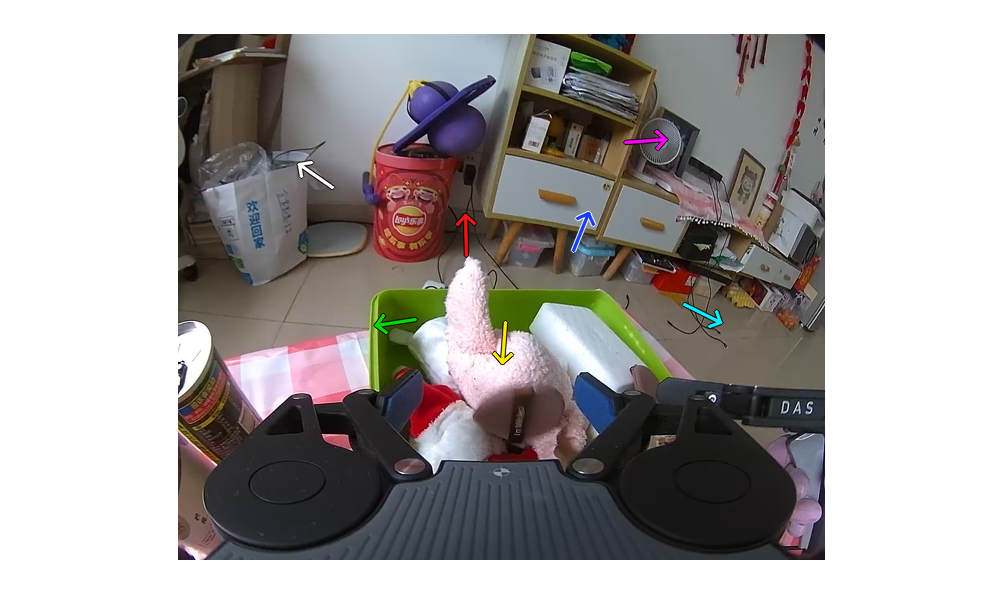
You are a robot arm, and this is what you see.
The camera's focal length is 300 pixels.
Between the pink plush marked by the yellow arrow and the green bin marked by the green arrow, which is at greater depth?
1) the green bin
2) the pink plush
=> 1
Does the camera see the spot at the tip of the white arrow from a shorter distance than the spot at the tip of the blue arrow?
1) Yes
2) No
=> 1
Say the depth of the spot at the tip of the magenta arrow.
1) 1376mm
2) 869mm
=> 2
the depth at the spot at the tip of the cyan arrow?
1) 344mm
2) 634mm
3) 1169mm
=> 3
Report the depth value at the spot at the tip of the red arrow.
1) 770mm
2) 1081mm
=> 2
